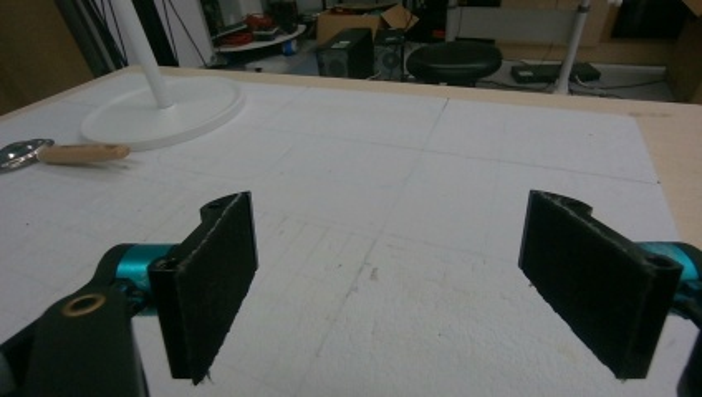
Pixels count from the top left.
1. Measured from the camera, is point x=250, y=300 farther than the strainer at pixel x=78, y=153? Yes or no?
No.
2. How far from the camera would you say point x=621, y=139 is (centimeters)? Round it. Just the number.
35
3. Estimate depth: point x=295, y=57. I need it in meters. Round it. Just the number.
2.79
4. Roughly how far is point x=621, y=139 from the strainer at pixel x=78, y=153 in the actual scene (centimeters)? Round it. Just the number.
55
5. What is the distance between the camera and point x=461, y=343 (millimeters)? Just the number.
199
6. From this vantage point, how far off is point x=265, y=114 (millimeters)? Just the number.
458
